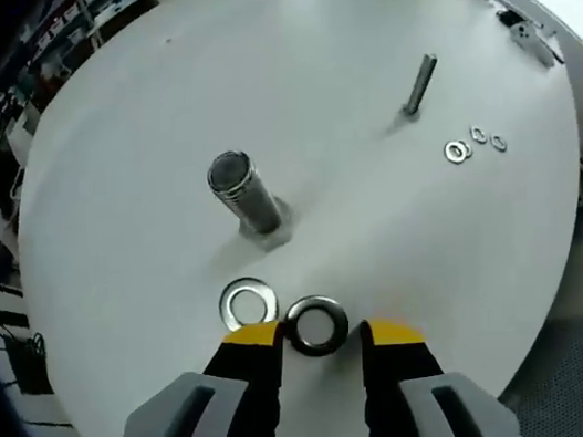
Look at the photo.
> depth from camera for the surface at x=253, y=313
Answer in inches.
About 5.0 inches.
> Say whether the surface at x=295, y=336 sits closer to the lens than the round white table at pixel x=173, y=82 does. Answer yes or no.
Yes.
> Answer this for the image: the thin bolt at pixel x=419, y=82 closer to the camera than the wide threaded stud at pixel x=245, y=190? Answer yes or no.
No.
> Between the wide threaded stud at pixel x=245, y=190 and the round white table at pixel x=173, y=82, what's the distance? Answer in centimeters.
About 23.2 centimeters.
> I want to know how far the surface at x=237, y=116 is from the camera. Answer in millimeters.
About 177 millimeters.
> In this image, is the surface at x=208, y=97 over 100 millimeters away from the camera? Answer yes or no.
Yes.
